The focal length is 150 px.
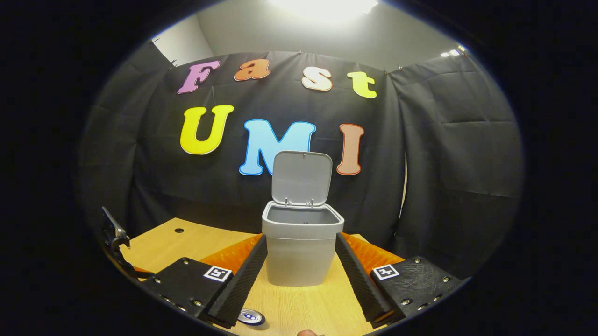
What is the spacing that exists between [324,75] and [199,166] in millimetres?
916

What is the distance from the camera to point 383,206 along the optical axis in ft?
2.50

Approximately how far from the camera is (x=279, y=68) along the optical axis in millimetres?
668

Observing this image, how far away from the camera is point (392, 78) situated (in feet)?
2.40

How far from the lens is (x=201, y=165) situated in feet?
2.04

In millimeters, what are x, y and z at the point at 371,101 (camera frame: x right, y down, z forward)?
(440, -507, 748)

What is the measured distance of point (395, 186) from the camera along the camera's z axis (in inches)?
28.61

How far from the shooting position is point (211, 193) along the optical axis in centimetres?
64.8

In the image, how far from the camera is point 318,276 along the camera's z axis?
34.0cm

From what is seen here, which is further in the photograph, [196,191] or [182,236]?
[196,191]

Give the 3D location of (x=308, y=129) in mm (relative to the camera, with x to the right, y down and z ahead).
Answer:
(36, -230, 675)

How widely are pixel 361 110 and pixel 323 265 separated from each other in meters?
0.86

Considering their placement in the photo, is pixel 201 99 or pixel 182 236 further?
pixel 201 99

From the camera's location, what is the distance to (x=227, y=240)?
58.5cm

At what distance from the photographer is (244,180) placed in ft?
2.18

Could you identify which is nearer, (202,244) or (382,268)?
(382,268)

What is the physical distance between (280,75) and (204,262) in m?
0.92

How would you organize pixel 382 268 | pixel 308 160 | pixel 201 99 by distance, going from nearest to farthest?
pixel 382 268
pixel 308 160
pixel 201 99

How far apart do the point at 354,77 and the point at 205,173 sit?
1.09m

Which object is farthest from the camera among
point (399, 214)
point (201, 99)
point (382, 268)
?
point (399, 214)

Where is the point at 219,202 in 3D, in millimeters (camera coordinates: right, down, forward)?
(-411, 170, 661)

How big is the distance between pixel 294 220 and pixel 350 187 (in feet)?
1.36

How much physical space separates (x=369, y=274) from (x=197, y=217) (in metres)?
0.89
